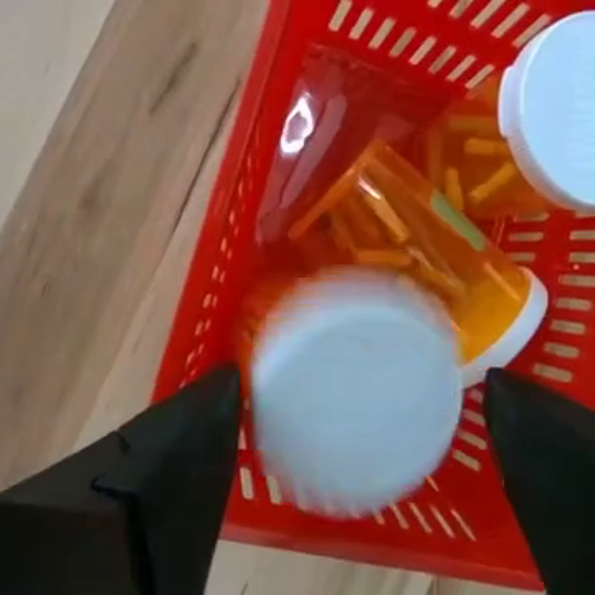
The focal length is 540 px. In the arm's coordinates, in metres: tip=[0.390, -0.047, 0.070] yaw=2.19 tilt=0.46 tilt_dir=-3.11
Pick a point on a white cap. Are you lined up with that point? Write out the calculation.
White cap: pixel (589, 90)
Spot straight below the gripper: (368, 394)
Error right in the image ~ 0.052 m
Error up in the image ~ 0.068 m
Image right, in the arm's axes = (cos(yaw), sin(yaw)) = (cos(2.19), sin(2.19)) = (-0.580, 0.814)
Image up, in the arm's axes = (-sin(yaw), cos(yaw)) = (-0.814, -0.580)
Move = error right * image right + error up * image up = 0.052 * (-0.580, 0.814) + 0.068 * (-0.814, -0.580) = (-0.086, 0.003) m
Target = tip + move = (0.390, -0.047) + (-0.086, 0.003) = (0.304, -0.044) m
Length of the move = sqrt((-0.086)**2 + 0.003**2) = 0.086 m
Lined up (within 0.02 m)? 0.086 >= 0.02, so no
